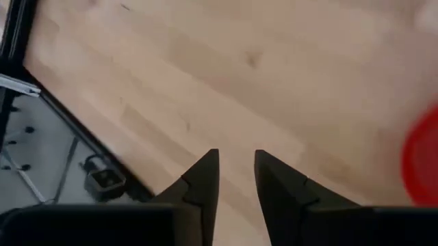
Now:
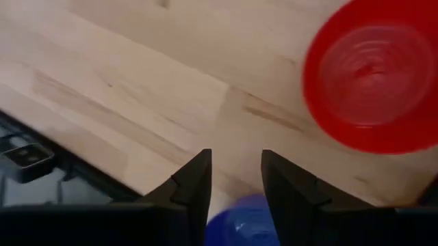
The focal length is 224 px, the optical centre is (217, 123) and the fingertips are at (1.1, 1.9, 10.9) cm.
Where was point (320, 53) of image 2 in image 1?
[416, 137]
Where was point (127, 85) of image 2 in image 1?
[204, 127]
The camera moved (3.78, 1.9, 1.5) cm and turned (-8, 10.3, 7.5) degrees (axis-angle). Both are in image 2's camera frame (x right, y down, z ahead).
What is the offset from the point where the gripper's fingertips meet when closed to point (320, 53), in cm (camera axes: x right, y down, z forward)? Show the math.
Same point in image 1: (416, 137)
Lens distortion: small
Corrected for the turn = (416, 137) rotated by (8, -10.3, -7.5) degrees = (353, 85)
Parallax in x = 353 − 320 = 33 px
Pixels from centre = 353 − 217 = 136 px
Depth = (focal length × move right − pixels from centre × move ahead) ÷ parallax = (224 × 3.78 − 136 × 1.5) ÷ 33 = (846.72 − 204) ÷ 33 = 642.72 ÷ 33 = 19.5 cm
Right of the camera = (x − centre x) × depth ÷ focal length = (320 − 217) × 19.5 ÷ 224 = 9.0 cm
Down from the camera = (y − centre y) × depth ÷ focal length = (53 − 123) × 19.5 ÷ 224 = -6.1 cm
Offset = (right, down, depth) − fingertips = (9.0, -6.1, 19.5) − (1.1, 1.9, 10.9) = (7.9, -8.0, 8.6) cm
Between the fingers? no
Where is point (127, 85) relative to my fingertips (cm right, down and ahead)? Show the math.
Same point in image 1: (204, 127)
Lens distortion: small
Corrected for the turn = (204, 127) rotated by (8, -10.3, -7.5) degrees = (161, 100)
Parallax in x = 161 − 127 = 34 px
Pixels from centre = 161 − 217 = -56 px
Depth = (focal length × move right − pixels from centre × move ahead) ÷ parallax = (224 × 3.78 − (-56) × 1.5) ÷ 34 = (846.72 − (-84)) ÷ 34 = 930.72 ÷ 34 = 27.4 cm
Right of the camera = (x − centre x) × depth ÷ focal length = (127 − 217) × 27.4 ÷ 224 = -11.0 cm
Down from the camera = (y − centre y) × depth ÷ focal length = (85 − 123) × 27.4 ÷ 224 = -4.6 cm
Offset = (right, down, depth) − fingertips = (-11.0, -4.6, 27.4) − (1.1, 1.9, 10.9) = (-12.1, -6.5, 16.5) cm
Between the fingers? no
